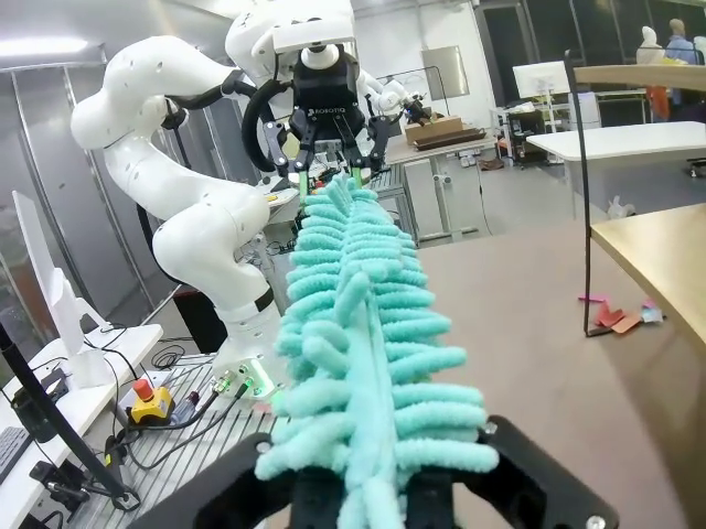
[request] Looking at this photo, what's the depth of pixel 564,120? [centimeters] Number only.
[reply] 469.8
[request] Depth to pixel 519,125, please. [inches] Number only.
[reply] 183.4
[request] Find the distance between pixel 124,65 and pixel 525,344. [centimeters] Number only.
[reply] 77.7
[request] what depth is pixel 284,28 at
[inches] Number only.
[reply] 12.7
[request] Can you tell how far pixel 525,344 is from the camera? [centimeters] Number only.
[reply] 50.2
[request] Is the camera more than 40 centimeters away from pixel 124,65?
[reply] yes
